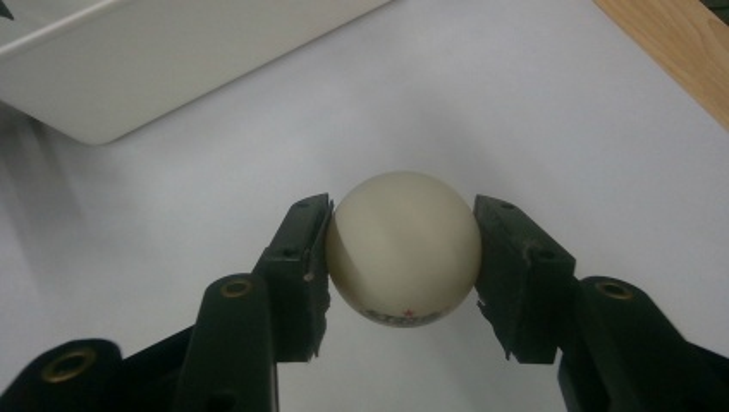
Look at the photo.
How far away from the viewer does the white table sheet at (552,112) sit in cm?
Answer: 26.3 centimeters or so.
camera to the spot at pixel (437,134) distance pls
I need it in cm.
Answer: Roughly 25.8 centimeters from the viewpoint.
How far does the spot at pixel (578,112) lie from the point of view of this shot in cm?
Answer: Approximately 26.4 centimeters.
camera to the spot at pixel (155,213) distance pls
I need it in cm.
Answer: 24.1 centimeters or so.
Would you say the spot at pixel (430,378) sits under 30 centimeters away from the camera? Answer yes or no.
Answer: Yes
